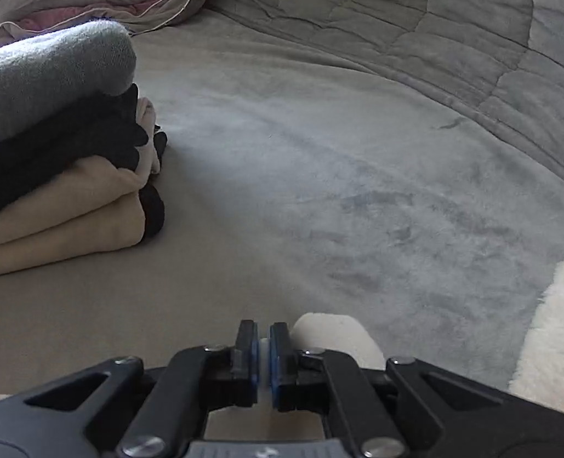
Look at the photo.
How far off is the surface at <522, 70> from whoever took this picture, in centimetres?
The camera is 30.8 centimetres from the surface at <522, 70>.
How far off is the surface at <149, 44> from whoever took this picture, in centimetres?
The camera is 58.2 centimetres from the surface at <149, 44>.
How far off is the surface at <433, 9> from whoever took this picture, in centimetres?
The camera is 39.0 centimetres from the surface at <433, 9>.
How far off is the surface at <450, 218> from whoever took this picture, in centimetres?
The camera is 24.1 centimetres from the surface at <450, 218>.
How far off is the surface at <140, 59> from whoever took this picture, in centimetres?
The camera is 51.1 centimetres from the surface at <140, 59>.
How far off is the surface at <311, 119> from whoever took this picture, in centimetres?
The camera is 33.6 centimetres from the surface at <311, 119>.
